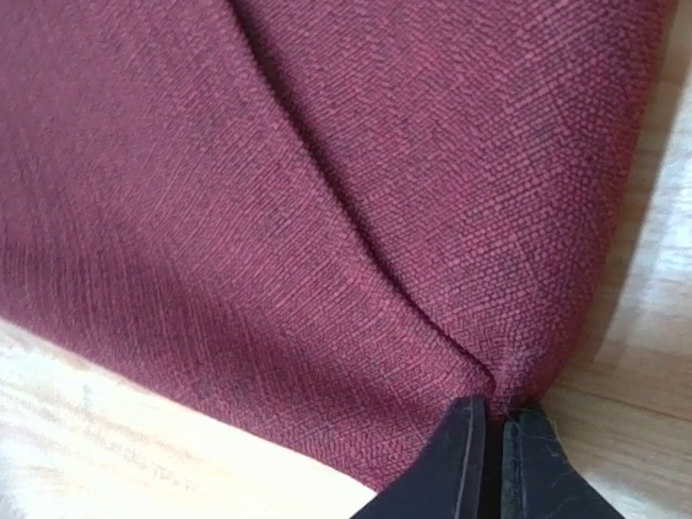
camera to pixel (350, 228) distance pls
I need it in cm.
15.7 cm.
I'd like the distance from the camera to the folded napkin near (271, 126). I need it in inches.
6.5 in.
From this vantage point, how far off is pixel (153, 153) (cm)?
19.6 cm.
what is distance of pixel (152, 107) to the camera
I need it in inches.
7.6 in.
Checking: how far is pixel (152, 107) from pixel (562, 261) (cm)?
10.9 cm.
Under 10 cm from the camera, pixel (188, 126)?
No.
